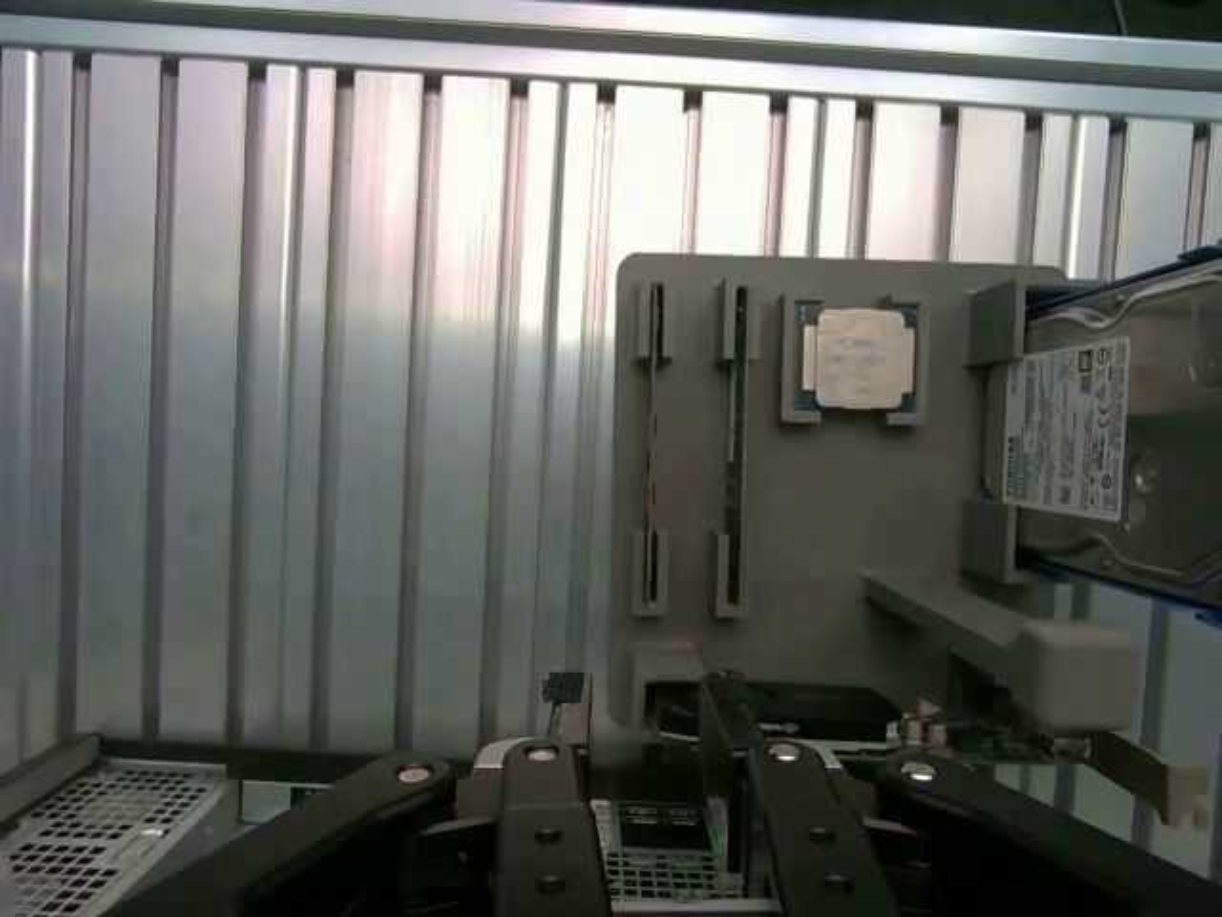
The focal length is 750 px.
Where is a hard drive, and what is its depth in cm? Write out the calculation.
Pixel: (1104, 419)
Endpoints: (1103, 287), (1103, 579)
Span in the image = 579 - 287 = 292 px
True span ≈ 10.4 cm
Distance = focal length * true span / span in the image = 750 * 10.4 / 292 = 26.7 cm
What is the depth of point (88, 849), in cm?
27.6
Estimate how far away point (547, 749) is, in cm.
10.8
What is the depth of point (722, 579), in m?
0.33
